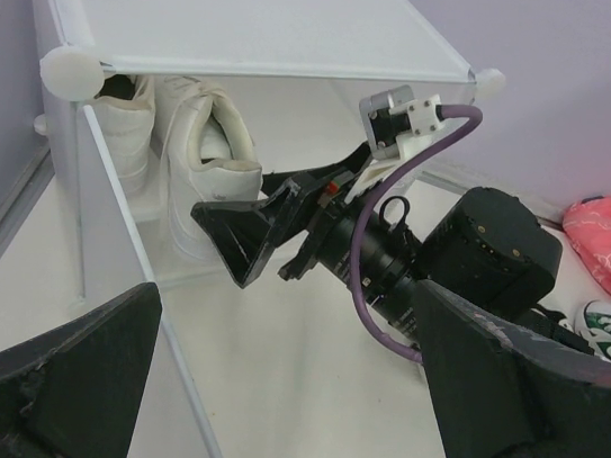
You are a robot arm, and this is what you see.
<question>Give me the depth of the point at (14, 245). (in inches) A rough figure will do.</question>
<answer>20 inches</answer>
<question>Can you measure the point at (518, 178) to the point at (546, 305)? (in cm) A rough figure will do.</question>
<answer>27 centimetres</answer>
